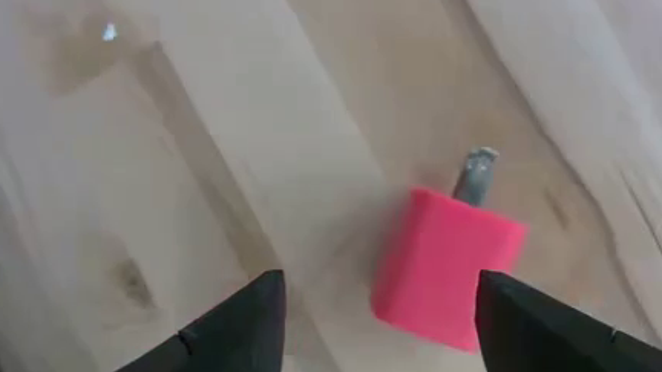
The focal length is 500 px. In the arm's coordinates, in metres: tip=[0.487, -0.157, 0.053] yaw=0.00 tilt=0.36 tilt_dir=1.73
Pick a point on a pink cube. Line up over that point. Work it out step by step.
Pink cube: pixel (446, 267)
Going straight down, the gripper lands at: (387, 271)
Error right in the picture ≈ 0.017 m
Error up in the picture ≈ 0.002 m
Picture right, in the arm's axes = (cos(yaw), sin(yaw)) = (cos(0.00), sin(0.00)) = (1.000, 0.000)
Picture up, in the arm's axes = (-sin(yaw), cos(yaw)) = (0.000, 1.000)
Move = error right · picture right + error up · picture up = 0.017 · (1.000, 0.000) + 0.002 · (0.000, 1.000) = (0.017, 0.002) m
Target = tip + move = (0.487, -0.157) + (0.017, 0.002) = (0.504, -0.155) m
Distance to move = √(0.017² + 0.002²) = 0.017 m
Lined up already (within 0.02 m)? 0.017 < 0.02, so yes
